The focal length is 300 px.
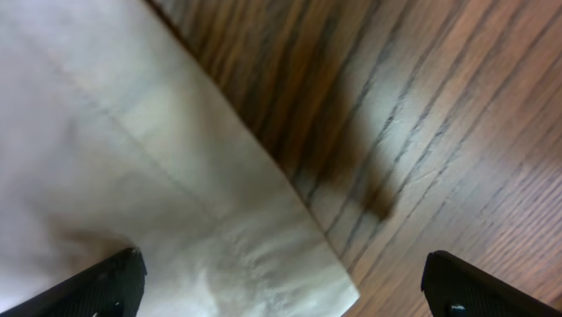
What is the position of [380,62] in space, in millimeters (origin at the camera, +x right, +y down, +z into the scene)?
(28, -27, 84)

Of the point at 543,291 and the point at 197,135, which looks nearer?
the point at 197,135

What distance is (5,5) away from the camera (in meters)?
0.067

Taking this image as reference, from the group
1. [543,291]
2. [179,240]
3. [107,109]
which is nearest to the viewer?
[107,109]

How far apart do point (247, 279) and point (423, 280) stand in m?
0.060

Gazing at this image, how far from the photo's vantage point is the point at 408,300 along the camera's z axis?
0.133 metres

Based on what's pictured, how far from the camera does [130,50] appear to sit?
0.074 meters

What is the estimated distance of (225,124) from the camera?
0.086m

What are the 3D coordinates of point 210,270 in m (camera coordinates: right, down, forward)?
(-0.025, 0.039, 0.106)

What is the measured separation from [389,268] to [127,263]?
3.78 inches

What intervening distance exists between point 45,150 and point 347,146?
0.281 ft

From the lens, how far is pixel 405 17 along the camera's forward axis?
0.079m

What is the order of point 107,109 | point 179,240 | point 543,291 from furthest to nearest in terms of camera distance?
point 543,291 > point 179,240 > point 107,109

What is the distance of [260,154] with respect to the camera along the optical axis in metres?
0.091

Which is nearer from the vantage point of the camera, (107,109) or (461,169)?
(107,109)

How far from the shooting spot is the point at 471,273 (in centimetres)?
7.4

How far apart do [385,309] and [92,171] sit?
0.128 metres

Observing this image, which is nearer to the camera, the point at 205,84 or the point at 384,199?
the point at 205,84

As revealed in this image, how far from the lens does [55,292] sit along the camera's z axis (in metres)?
0.065

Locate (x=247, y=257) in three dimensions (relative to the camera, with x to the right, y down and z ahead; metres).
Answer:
(-0.012, 0.035, 0.106)

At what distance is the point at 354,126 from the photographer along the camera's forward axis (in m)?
0.092

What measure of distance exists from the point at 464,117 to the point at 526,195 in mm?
48

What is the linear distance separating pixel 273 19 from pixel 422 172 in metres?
0.070
